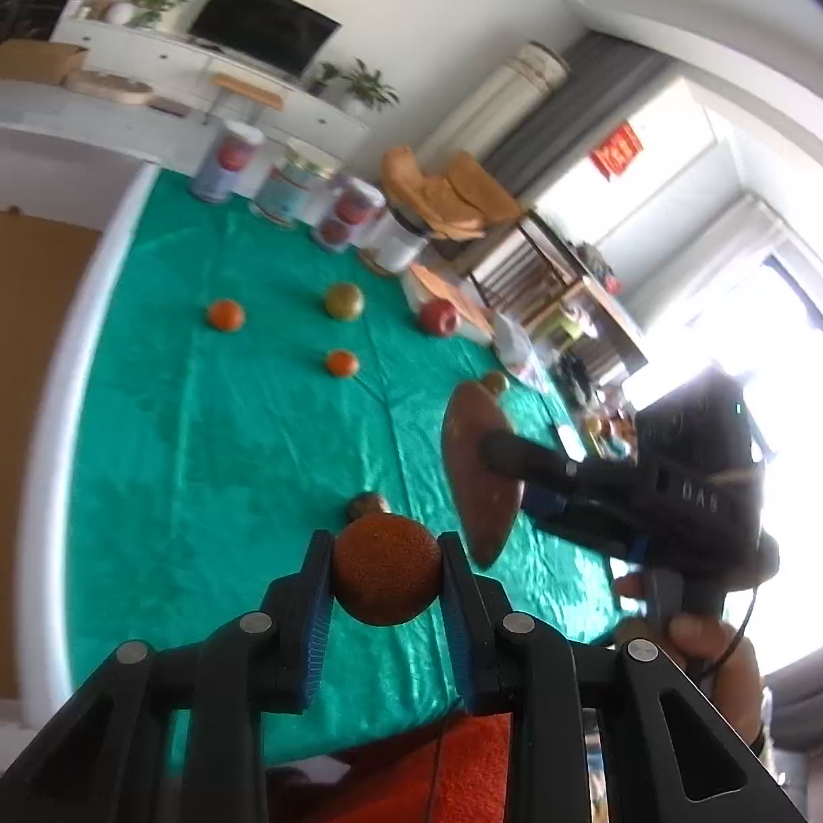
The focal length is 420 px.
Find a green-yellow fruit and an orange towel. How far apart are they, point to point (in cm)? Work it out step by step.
Green-yellow fruit: pixel (345, 301), depth: about 51.3 cm
Orange towel: pixel (409, 793), depth: about 24.5 cm
Gap across the image: about 46.8 cm
Depth gap = 51.3 - 24.5 = 26.8 cm
Distance = sqrt(gap across the image^2 + depth gap^2) = sqrt(46.8^2 + 26.8^2) = 53.9 cm
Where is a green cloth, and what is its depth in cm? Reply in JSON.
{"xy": [254, 427], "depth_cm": 36.3}
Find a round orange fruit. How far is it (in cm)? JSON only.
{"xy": [387, 570], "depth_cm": 10.4}
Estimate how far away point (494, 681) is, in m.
0.07
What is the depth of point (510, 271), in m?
2.44
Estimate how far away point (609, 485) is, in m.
0.16
